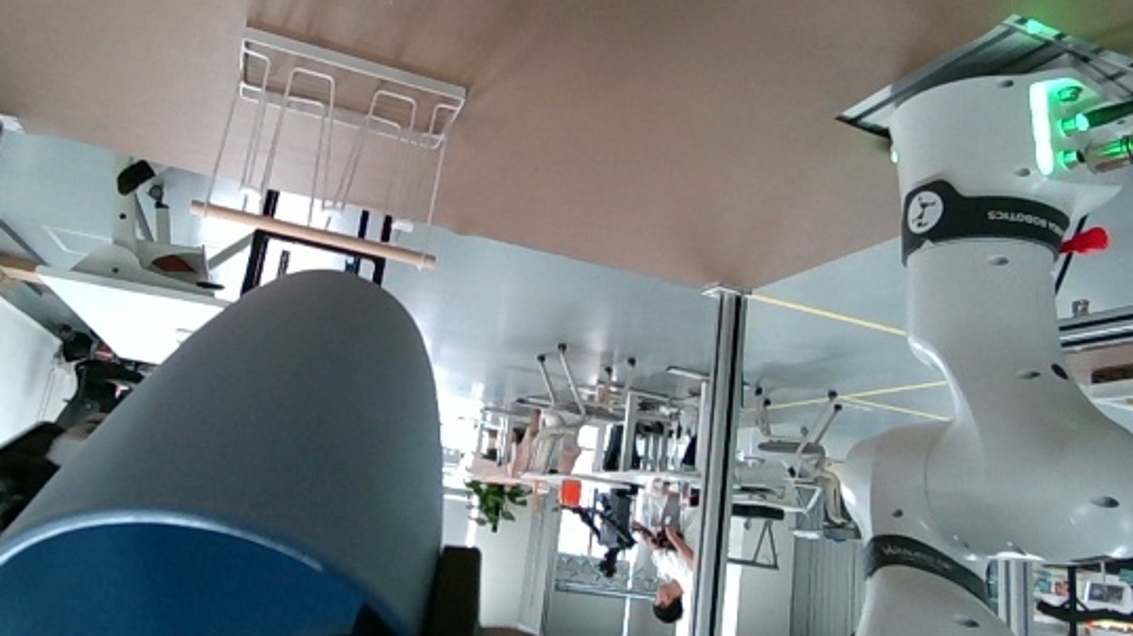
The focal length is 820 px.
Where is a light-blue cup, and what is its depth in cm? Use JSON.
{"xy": [251, 504], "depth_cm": 11.8}
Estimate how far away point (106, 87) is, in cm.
97.0
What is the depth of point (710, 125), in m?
0.849
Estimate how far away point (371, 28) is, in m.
0.766
